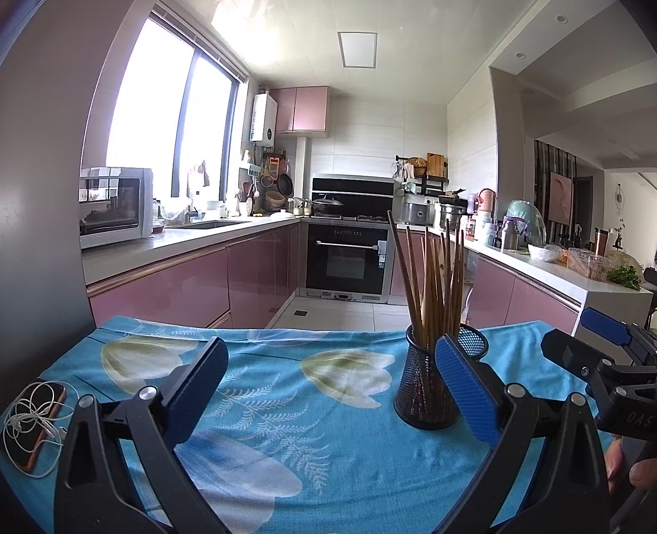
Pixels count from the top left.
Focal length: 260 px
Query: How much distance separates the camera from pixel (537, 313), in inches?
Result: 26.7
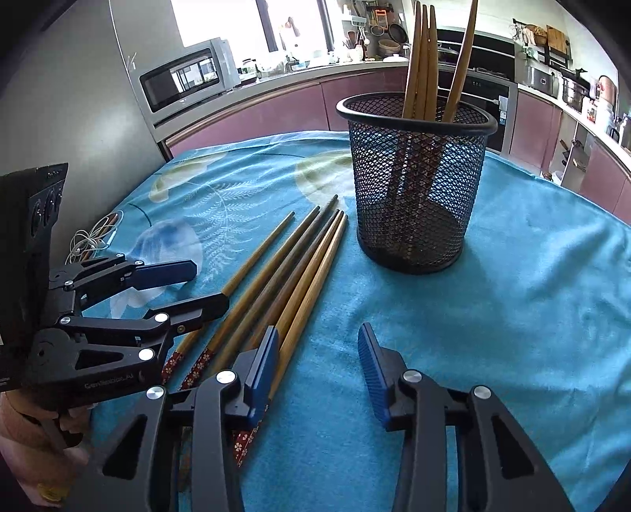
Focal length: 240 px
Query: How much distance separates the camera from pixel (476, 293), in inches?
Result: 5.1
